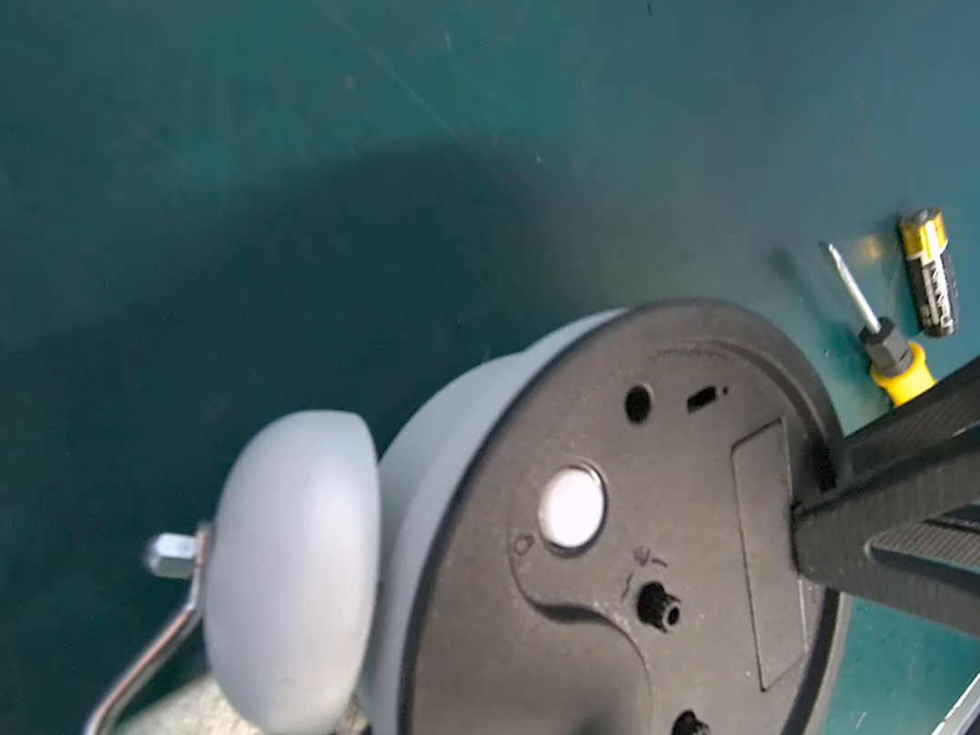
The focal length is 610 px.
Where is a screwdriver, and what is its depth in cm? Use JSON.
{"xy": [901, 376], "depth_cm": 23.1}
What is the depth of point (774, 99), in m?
0.185
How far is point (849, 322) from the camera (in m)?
0.226
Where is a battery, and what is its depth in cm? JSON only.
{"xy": [919, 228], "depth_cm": 22.8}
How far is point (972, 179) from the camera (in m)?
0.264
